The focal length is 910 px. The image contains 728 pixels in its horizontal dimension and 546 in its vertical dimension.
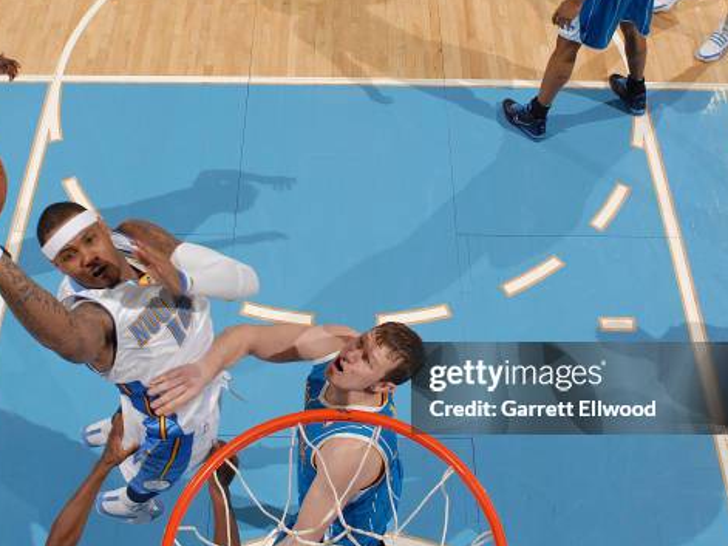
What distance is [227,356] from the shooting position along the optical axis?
4051mm

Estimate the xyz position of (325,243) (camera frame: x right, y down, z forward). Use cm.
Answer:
(-26, -19, 599)

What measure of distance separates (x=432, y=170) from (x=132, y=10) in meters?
3.01

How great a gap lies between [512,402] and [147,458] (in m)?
2.18

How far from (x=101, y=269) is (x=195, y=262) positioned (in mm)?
396

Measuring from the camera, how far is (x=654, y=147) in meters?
6.60

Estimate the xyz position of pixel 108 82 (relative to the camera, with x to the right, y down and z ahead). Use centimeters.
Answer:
(-195, -145, 689)

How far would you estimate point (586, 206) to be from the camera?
6.24 m

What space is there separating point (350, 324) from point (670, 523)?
2108 millimetres

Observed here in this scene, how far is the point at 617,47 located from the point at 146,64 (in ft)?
12.2

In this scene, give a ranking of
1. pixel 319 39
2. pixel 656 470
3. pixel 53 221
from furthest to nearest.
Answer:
pixel 319 39
pixel 656 470
pixel 53 221

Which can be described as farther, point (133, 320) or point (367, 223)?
point (367, 223)

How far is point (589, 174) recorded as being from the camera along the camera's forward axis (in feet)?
21.1

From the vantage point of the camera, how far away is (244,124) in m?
6.63

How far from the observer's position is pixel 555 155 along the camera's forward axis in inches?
257

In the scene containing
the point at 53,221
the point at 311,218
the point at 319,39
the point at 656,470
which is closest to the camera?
the point at 53,221

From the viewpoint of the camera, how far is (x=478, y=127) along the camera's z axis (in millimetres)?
6693

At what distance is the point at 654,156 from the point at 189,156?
3.30 metres

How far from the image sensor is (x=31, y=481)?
490 centimetres

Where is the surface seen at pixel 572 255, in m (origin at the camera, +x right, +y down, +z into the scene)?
(1.36, -0.11, 5.98)

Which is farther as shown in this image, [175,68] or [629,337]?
[175,68]

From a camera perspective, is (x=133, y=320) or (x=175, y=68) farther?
(x=175, y=68)

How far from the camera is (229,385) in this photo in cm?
524
